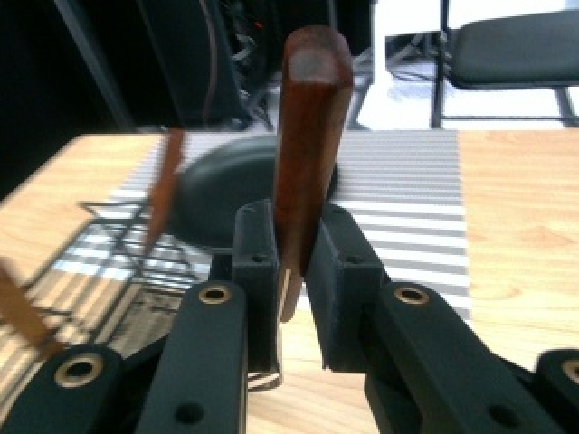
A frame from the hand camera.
Does the camera see the spot at column 28, row 160 at a greater distance than the spot at column 272, row 415?
yes
depth from camera for the spot at column 104, row 284
Looks like 41.8 cm.
As seen in the photo, which lies farther from the camera: the spot at column 223, row 346 or the spot at column 210, row 165?
Probably the spot at column 210, row 165.
Now find how far the spot at column 272, row 415 is from the spot at column 28, row 160.
~136.9 cm
What's the range from the camera to the spot at column 189, row 62?
It's roughly 151.3 cm from the lens.
What's the camera's distance to the spot at column 532, row 181?
Close to 42.9 cm.
Could you work out the distance between the spot at column 104, row 284 and the spot at column 223, row 346?
Roughly 41.3 cm.
